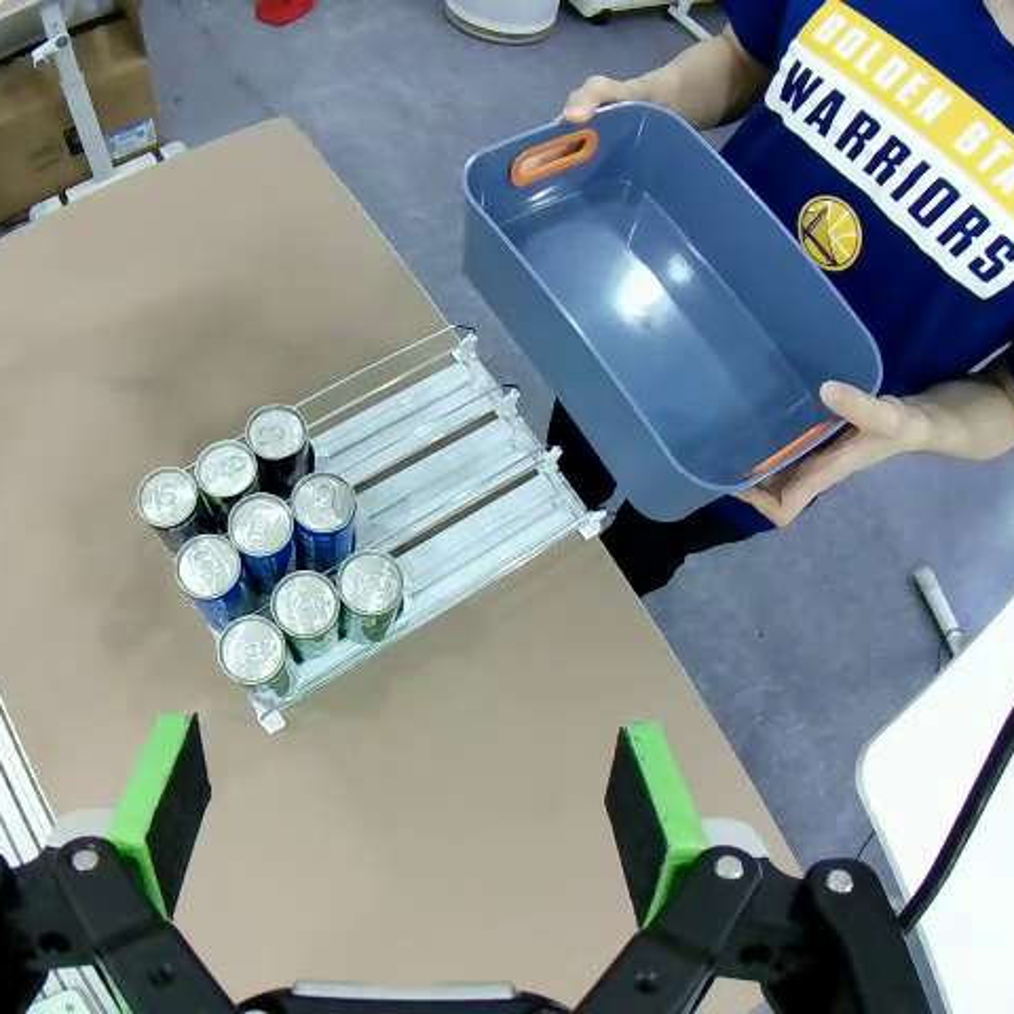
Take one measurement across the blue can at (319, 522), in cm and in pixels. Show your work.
Physical size ≈ 4.4 cm
Opposite edges: (296, 522), (353, 522)
Apparent size = 353 - 296 = 57 px
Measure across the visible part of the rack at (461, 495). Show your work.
Physical size ≈ 26.1 cm
Opposite edges: (299, 403), (432, 619)
Apparent size = √((432 - 299)² + (619 - 403)²) = 254 px
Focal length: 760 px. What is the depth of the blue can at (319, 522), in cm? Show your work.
Depth = focal length × physical size / apparent size = 760 × 4.4 / 57 = 58.7 cm
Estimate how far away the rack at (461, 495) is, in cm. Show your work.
Depth = focal length × physical size / apparent size = 760 × 26.1 / 254 = 78.1 cm
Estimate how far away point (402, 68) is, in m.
2.111
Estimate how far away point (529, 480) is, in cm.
76.0
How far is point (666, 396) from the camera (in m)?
0.541
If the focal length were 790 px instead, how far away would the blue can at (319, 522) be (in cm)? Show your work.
Depth = focal length × physical size / apparent size = 790 × 4.4 / 57 = 61.0 cm
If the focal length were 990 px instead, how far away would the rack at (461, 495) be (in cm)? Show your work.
Depth = focal length × physical size / apparent size = 990 × 26.1 / 254 = 101.7 cm
